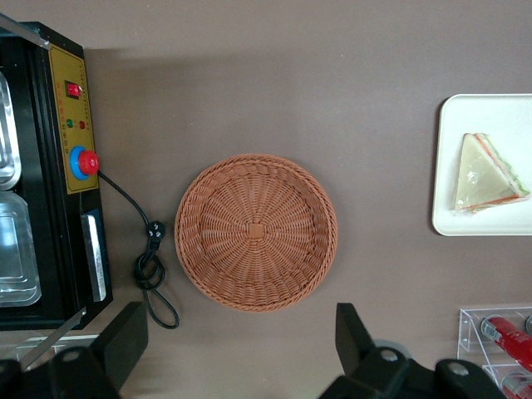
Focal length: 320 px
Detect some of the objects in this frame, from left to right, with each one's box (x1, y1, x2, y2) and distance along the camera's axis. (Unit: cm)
1. clear plastic container: [0, 192, 41, 308], 53.7 cm
2. clear plastic container: [0, 72, 22, 190], 49.3 cm
3. black electric machine: [0, 22, 112, 330], 50.7 cm
4. clear plastic container: [0, 332, 98, 370], 65.9 cm
5. round wicker basket: [175, 154, 337, 312], 61.9 cm
6. white rectangular tray: [432, 94, 532, 236], 59.5 cm
7. wrapped sandwich: [454, 133, 530, 213], 57.3 cm
8. clear acrylic rack: [457, 307, 532, 387], 66.8 cm

